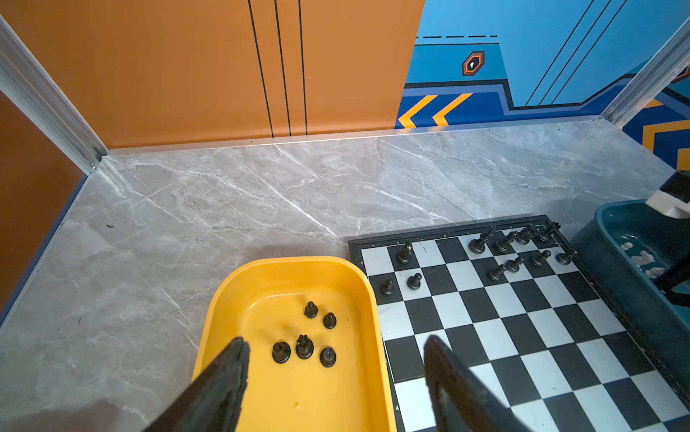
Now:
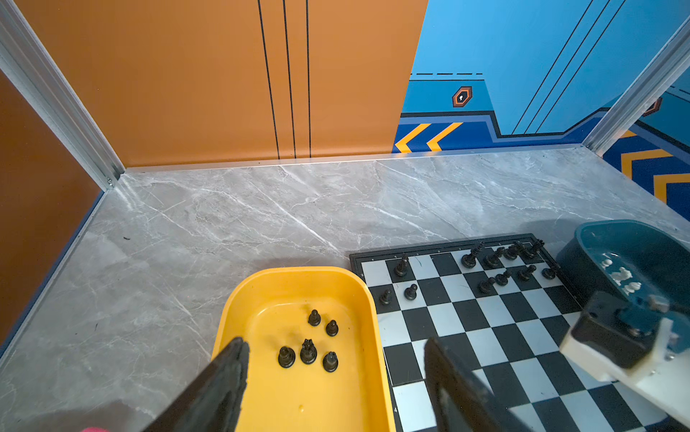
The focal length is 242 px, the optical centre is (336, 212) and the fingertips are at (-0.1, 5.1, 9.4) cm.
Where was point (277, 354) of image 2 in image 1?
[271, 349]
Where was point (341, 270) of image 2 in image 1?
[339, 260]
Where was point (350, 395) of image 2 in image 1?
[348, 392]
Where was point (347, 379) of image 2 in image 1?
[345, 374]
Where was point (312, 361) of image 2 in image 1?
[308, 356]
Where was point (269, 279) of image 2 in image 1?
[261, 271]
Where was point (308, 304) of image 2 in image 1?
[304, 295]
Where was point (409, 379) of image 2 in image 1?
[412, 375]
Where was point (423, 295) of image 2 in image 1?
[427, 284]
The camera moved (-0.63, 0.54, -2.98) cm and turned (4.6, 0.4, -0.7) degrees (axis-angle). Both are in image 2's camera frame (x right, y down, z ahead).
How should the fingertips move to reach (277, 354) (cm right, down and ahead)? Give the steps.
In image 1: (271, 349)
Lens distortion: small
With the camera's turn undone = (271, 349) rotated by (-4.6, -0.4, 0.7) degrees = (264, 375)
Parallax in y = 375 − 354 = 21 px
Pixels from centre = 375 − 212 = 163 px
Depth = (focal length × move down − pixels from centre × move ahead) / parallax = (242 × 0.54 − 163 × (-2.98)) / 21 = (130.68 − (-485.74)) / 21 = 616.42 / 21 = 29.4 cm
Right of the camera ≈ -7.2 cm
Down from the camera ≈ 16.1 cm
Offset = (right, down, depth) − fingertips = (-7.2, 16.1, 29.4) − (-0.1, 5.1, 9.4) = (-7.1, 11.0, 20.0) cm
Would the fingertips close on that exact spot? no
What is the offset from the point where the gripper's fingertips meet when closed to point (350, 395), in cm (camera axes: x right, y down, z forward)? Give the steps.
In image 1: (348, 392)
Lens distortion: small
With the camera's turn undone = (348, 392) rotated by (-4.6, -0.4, 0.7) degrees = (345, 424)
Parallax in y = 424 − 395 = 29 px
Pixels from centre = 424 − 212 = 212 px
Depth = (focal length × move down − pixels from centre × move ahead) / parallax = (242 × 0.54 − 212 × (-2.98)) / 29 = (130.68 − (-631.76)) / 29 = 762.44 / 29 = 26.3 cm
Right of the camera ≈ 1.5 cm
Down from the camera ≈ 18.7 cm
Offset = (right, down, depth) − fingertips = (1.5, 18.7, 26.3) − (-0.1, 5.1, 9.4) = (1.6, 13.6, 16.9) cm
Would the fingertips close on that exact spot? no
